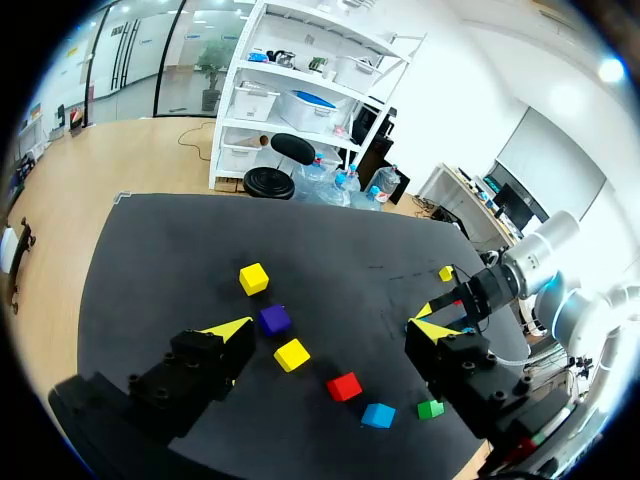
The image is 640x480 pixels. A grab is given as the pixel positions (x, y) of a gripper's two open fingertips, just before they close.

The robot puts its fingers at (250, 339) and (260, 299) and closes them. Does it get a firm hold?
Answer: No

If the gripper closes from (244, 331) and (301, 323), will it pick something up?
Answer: Yes

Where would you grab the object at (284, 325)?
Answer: [[244, 310], [301, 330]]

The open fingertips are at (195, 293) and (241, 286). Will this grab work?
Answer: No

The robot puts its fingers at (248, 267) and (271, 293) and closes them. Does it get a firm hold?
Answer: Yes

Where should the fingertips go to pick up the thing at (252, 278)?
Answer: [[232, 292], [270, 273]]

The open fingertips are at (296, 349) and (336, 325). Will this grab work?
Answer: No

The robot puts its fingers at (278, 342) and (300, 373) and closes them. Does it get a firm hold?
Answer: Yes

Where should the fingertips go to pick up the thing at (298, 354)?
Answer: [[266, 372], [309, 342]]

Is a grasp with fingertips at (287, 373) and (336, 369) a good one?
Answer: No

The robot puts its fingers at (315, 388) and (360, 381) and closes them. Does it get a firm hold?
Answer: Yes

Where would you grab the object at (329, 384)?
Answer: [[325, 365], [355, 407]]

